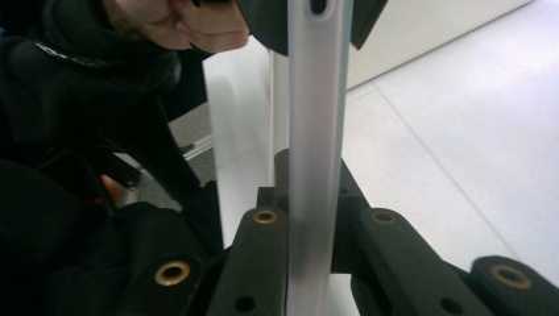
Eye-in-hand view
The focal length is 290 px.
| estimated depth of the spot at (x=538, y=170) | 7.8 inches. |
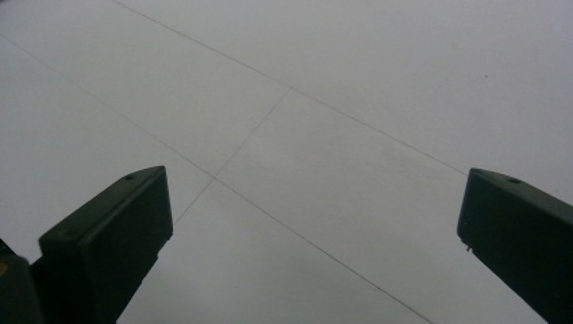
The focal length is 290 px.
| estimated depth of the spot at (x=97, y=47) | 10.4 inches. |
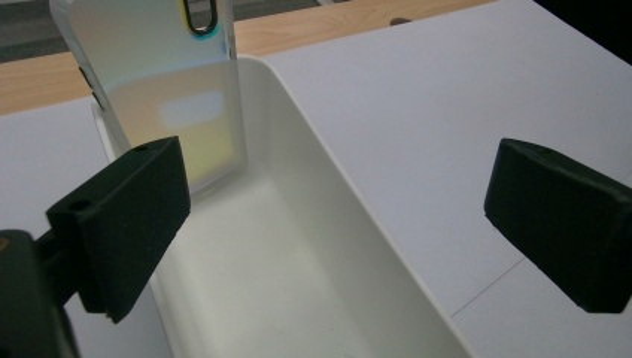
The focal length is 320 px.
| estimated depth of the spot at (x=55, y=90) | 12.0 inches. |
